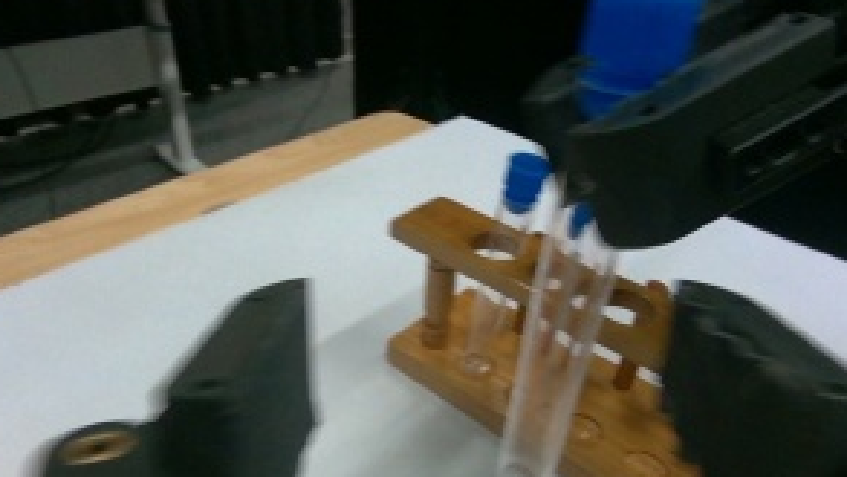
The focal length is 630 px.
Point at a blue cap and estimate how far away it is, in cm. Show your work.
Pixel: (640, 18)
Edges: (582, 32), (688, 50)
Apparent span = √((688 − 582)² + (50 − 32)²) = 108 px
Real span ≈ 1.7 cm
Depth = focal length × real span / apparent span = 630 × 1.7 / 108 = 9.9 cm
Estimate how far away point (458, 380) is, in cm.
30.2
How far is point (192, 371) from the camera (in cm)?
7.8
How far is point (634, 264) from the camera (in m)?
0.413
